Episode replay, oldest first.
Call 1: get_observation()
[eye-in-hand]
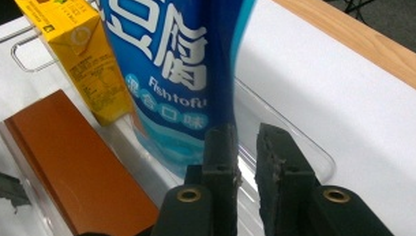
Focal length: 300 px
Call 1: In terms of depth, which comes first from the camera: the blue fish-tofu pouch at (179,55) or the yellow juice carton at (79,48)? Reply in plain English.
Closer: the blue fish-tofu pouch

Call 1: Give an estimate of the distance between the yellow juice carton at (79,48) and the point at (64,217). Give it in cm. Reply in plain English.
roughly 11.8 centimeters

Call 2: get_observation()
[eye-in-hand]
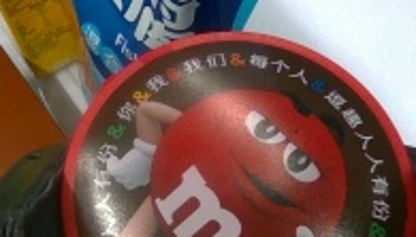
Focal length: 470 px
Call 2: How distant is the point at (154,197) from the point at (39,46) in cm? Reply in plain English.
Looks like 23.2 centimeters.

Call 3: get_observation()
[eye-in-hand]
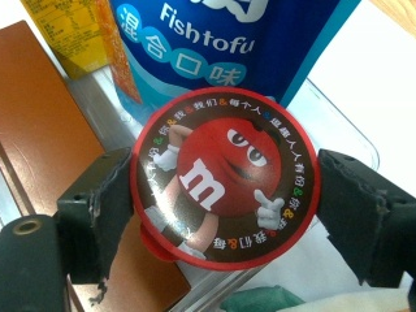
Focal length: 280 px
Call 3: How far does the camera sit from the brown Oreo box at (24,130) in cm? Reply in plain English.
Looks like 14.1 centimeters.

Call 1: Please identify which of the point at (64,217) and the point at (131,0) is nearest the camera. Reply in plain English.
the point at (131,0)

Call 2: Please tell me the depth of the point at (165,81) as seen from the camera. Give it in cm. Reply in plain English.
Depth: 8.9 centimeters.

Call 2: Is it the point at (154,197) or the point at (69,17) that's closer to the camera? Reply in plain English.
The point at (154,197).

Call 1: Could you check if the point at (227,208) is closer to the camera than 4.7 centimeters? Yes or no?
No

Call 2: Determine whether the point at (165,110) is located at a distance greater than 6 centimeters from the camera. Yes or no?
Yes

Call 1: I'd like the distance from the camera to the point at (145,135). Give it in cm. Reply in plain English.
24.0 centimeters from the camera.

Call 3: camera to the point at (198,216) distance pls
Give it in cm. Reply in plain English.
Depth: 8.3 centimeters.

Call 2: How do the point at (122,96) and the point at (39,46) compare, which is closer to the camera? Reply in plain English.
The point at (122,96), I think.

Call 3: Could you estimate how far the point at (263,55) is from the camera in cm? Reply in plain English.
Depth: 10.2 centimeters.

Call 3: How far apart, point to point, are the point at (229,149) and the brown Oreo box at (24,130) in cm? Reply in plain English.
Around 11.5 centimeters, point to point.

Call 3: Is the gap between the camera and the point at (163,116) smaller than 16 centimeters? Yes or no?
Yes

